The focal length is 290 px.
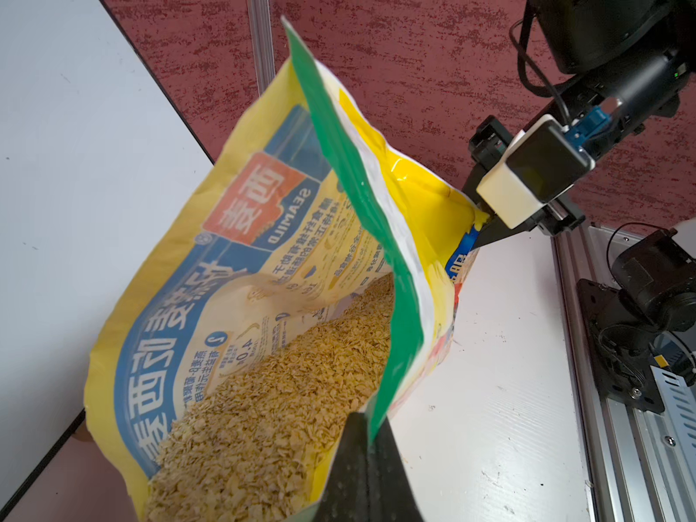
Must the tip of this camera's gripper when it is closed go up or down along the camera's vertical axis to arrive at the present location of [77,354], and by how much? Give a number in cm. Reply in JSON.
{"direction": "down", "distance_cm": 2.5}

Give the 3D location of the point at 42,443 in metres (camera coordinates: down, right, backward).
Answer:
(0.130, -0.231, -0.240)

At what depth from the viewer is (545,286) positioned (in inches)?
18.69

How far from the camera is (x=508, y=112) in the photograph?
56.5cm

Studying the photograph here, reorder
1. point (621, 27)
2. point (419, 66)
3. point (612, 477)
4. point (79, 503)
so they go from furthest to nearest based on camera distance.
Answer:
1. point (419, 66)
2. point (612, 477)
3. point (79, 503)
4. point (621, 27)

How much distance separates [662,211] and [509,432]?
58.3 cm

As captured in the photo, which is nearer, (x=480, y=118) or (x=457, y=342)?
(x=457, y=342)

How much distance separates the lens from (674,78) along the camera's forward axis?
18.6 centimetres

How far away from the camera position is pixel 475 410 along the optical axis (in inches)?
13.05

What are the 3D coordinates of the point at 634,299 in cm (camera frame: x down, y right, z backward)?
(4.3, 34.0, -32.6)

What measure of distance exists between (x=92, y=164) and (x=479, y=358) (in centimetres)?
47.5

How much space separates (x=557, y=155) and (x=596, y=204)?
24.66 inches

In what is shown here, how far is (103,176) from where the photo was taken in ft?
1.01

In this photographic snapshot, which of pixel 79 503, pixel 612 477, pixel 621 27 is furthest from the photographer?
pixel 612 477

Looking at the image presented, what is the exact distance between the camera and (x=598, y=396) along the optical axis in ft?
1.14

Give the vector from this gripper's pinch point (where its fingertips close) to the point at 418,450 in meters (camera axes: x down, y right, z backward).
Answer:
(0.134, 0.068, -0.206)

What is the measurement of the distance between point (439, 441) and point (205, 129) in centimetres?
66.9

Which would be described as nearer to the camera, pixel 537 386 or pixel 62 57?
pixel 62 57

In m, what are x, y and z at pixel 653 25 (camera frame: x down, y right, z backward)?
(-0.147, 0.204, -0.181)

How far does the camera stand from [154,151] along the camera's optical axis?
1.174 ft

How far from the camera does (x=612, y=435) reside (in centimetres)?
31.8

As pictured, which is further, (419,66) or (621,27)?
(419,66)

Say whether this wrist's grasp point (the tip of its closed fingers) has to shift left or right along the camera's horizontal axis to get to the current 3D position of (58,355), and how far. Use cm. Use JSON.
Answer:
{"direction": "left", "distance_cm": 24.2}

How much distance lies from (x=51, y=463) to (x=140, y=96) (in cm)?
35.8

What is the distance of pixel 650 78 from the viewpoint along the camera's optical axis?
0.18m

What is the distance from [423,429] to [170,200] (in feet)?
1.25

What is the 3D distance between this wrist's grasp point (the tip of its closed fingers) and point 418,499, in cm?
24.7
